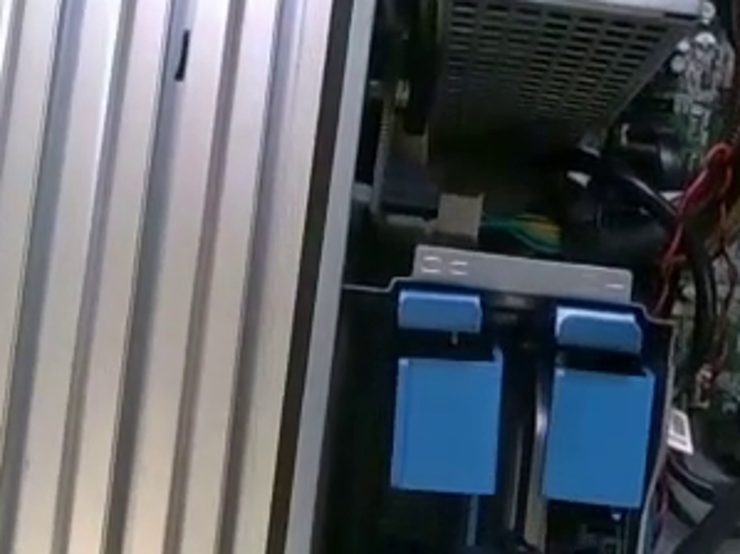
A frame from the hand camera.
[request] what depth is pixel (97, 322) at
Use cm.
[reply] I'd estimate 34.6 centimetres.
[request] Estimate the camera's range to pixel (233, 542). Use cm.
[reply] Estimated at 33.7 centimetres.
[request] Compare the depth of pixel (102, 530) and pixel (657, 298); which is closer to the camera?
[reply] The nearer one is pixel (657, 298).
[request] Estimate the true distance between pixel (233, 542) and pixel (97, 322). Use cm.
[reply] Around 8.9 centimetres.
